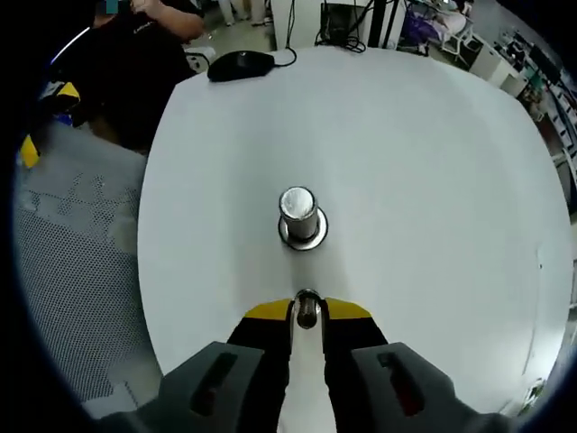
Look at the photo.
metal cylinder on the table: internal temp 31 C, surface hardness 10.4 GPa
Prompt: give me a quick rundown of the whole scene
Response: A black gripper with coloured fingertips is holding a small metal piece over a white table. A shiny metal cylinder with a wider round base stands in front of it, and a black mouse sits near the far edge. A person in dark clothing is at the upper left, with cluttered surroundings in the background.

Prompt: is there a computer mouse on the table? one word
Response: Yes

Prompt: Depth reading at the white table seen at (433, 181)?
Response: 15.9 centimeters

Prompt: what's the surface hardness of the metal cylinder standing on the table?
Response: Its surface hardness is 10.4 GPa.

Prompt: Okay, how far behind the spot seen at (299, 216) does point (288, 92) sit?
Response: 11.4 centimeters

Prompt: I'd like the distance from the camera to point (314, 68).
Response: 21.8 centimeters

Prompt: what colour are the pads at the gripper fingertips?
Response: They're yellow.

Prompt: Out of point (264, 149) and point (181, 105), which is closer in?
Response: Point (264, 149)

